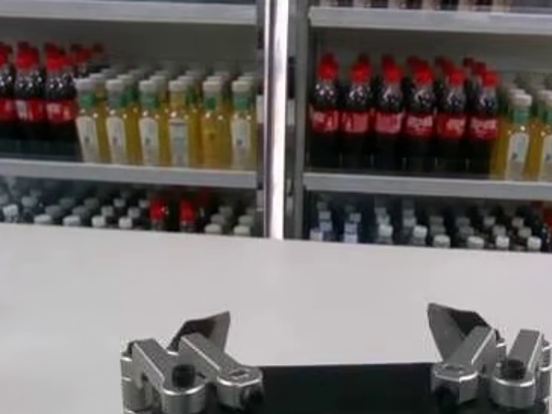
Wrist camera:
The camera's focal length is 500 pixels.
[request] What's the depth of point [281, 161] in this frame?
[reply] 1027 millimetres.
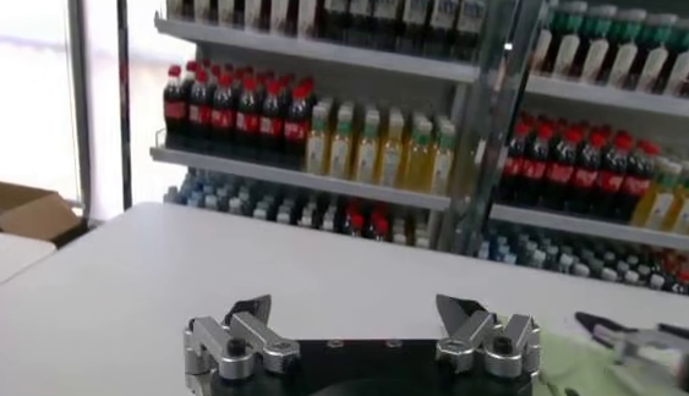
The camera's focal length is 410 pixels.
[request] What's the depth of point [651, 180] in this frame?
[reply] 1146 millimetres.
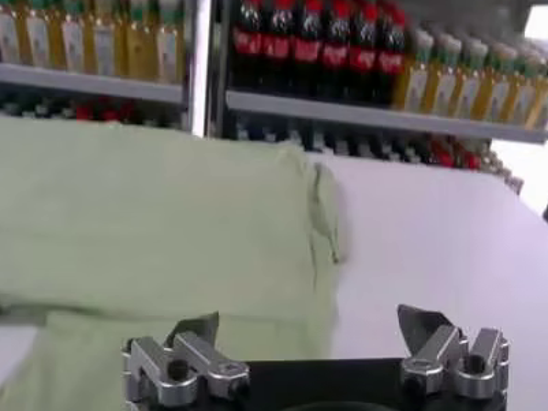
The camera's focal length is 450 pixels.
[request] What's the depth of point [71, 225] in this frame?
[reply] 384 millimetres.
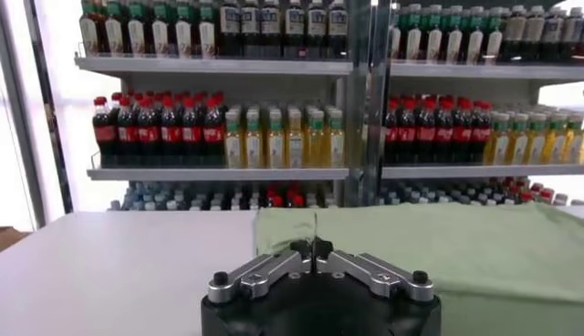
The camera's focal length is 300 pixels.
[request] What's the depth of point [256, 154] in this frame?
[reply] 1037 millimetres.
